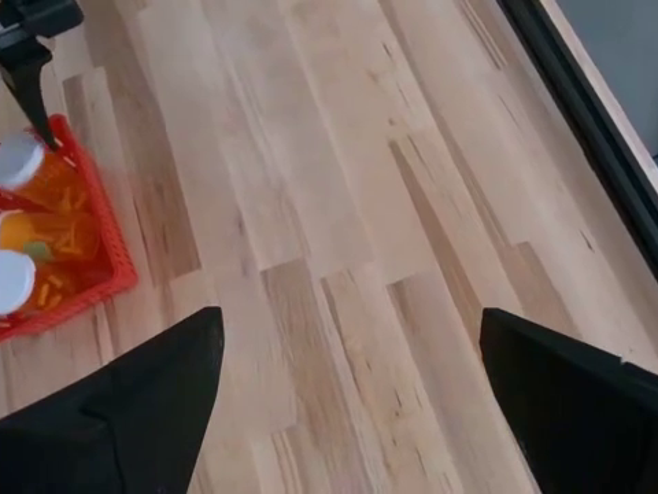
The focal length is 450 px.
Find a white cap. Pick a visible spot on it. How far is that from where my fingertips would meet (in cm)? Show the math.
Where the fingertips would meet: at (358, 323), depth ≈ 10.9 cm
White cap: at (2, 276), depth ≈ 30.8 cm
Ahead = object depth − fingertip depth = 30.8 − 10.9 = 19.9 cm
Right of the fingertips ≈ -22.9 cm
Down from the fingertips ≈ 0.1 cm
Total distance = √(ahead² + right² + down²) = √(19.9² + (-22.9)² + 0.1²) = 30.3 cm
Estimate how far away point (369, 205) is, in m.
0.360
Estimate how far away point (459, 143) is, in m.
0.364
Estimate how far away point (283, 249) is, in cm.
36.0
